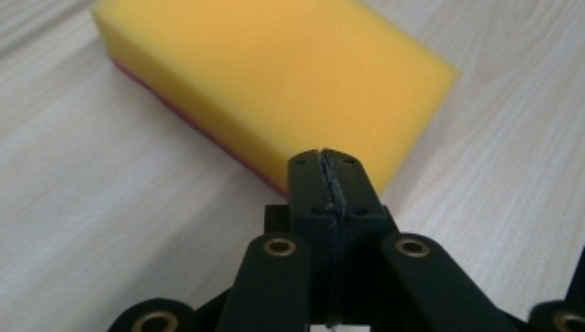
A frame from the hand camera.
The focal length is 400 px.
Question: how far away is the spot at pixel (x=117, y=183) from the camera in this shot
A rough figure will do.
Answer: Approximately 0.13 meters.

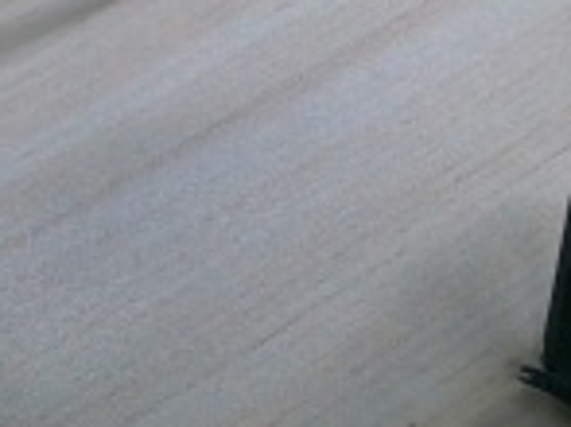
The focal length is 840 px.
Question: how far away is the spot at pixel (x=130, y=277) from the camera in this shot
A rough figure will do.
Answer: Approximately 0.11 meters.

